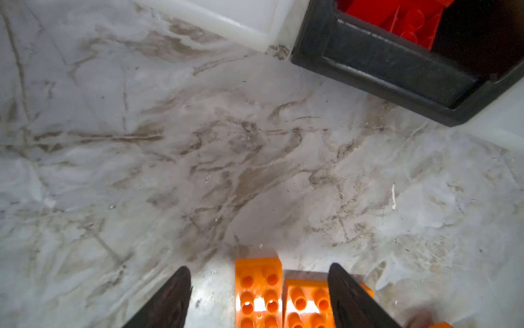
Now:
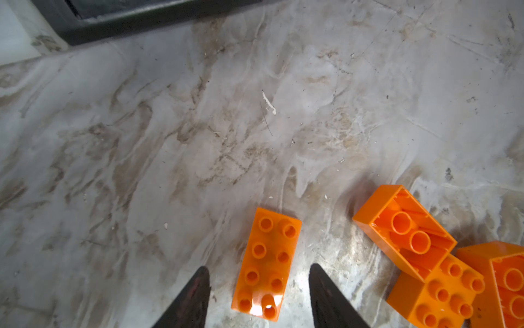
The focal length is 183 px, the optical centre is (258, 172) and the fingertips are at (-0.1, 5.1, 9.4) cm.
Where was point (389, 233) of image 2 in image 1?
out of view
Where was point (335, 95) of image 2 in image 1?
[444, 224]
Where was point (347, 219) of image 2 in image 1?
out of view
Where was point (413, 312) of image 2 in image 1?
out of view
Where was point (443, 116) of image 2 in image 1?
[512, 293]
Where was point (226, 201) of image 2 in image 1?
[319, 256]
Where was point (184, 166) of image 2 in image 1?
[302, 205]
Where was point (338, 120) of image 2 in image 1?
[436, 245]
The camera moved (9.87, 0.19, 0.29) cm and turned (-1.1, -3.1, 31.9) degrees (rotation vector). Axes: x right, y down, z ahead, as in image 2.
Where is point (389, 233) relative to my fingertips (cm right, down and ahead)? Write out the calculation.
Match in image 1: out of view, so can't triangulate
Depth ≈ 11.4 cm
Right of the camera ≈ 8.2 cm
Down from the camera ≈ 3.5 cm
Offset = (right, down, depth) − fingertips = (8.2, 3.5, 11.4) − (-0.1, 5.1, 9.4) = (8.3, -1.6, 2.0) cm
Is that point where the fingertips would close? no
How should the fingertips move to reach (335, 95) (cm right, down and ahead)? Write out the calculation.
Match in image 1: (444, 224)
Lens distortion: small
Without the rotation = (444, 224) rotated by (1.1, 3.1, -31.9) degrees = (464, 108)
Disparity in x = 464 − 335 = 129 px
Pixels from centre = 464 − 258 = 206 px
Depth = (focal length × move right − pixels from centre × move ahead) / disparity = (183 × 9.87 − 206 × 0.29) / 129 = (1806.21 − 59.74) / 129 = 1746.47 / 129 = 13.5 cm
Right of the camera ≈ 5.7 cm
Down from the camera ≈ -5.4 cm
Offset = (right, down, depth) − fingertips = (5.7, -5.4, 13.5) − (-0.1, 5.1, 9.4) = (5.8, -10.5, 4.1) cm
Is that point where the fingertips would close? no
